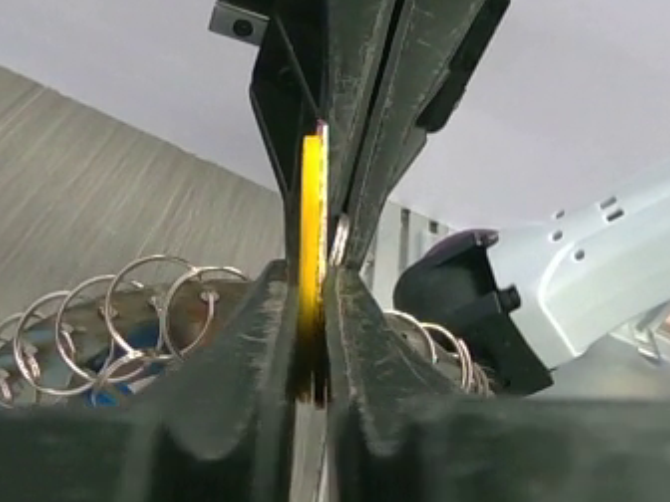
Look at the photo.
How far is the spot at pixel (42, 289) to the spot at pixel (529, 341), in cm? 29 centimeters
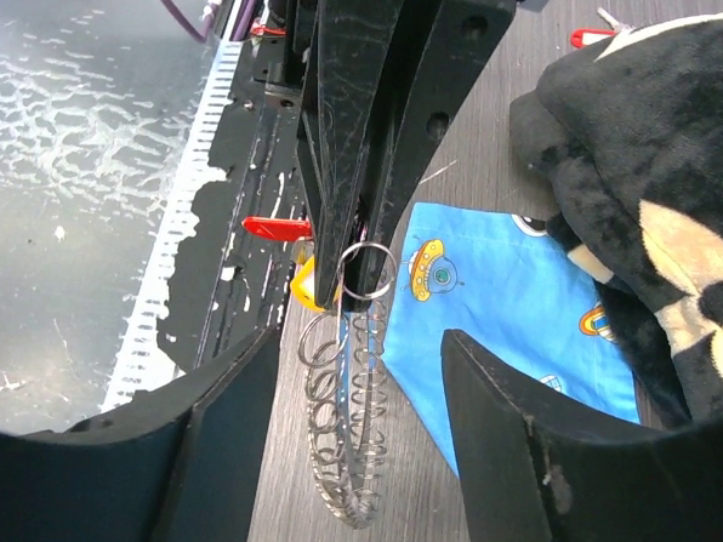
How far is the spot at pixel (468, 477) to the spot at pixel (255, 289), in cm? 31 centimeters
